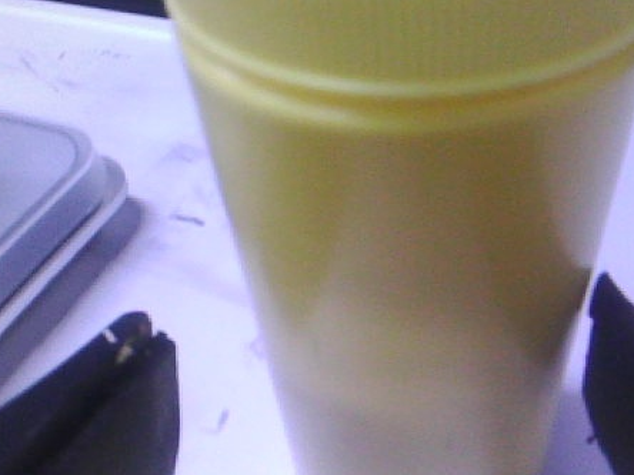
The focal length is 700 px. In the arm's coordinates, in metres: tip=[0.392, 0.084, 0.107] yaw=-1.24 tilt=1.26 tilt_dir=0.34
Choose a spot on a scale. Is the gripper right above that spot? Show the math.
Scale: at (12, 194)
Where the gripper would land: (379, 357)
Offset right in the picture ≈ -0.117 m
Offset up in the picture ≈ 0.099 m
Picture right, in the arm's axes = (cos(yaw), sin(yaw)) = (cos(-1.24), sin(-1.24)) = (0.325, -0.946)
Picture up, in the arm's axes = (-sin(yaw), cos(yaw)) = (0.946, 0.325)
Move = offset right × picture right + offset up × picture up = -0.117 × (0.325, -0.946) + 0.099 × (0.946, 0.325) = (0.056, 0.143) m
Goal = tip + move = (0.392, 0.084) + (0.056, 0.143) = (0.448, 0.227) m
Distance to move = √(0.056² + 0.143²) = 0.154 m
Lined up (within 0.02 m)? 0.154 ≥ 0.02, so no
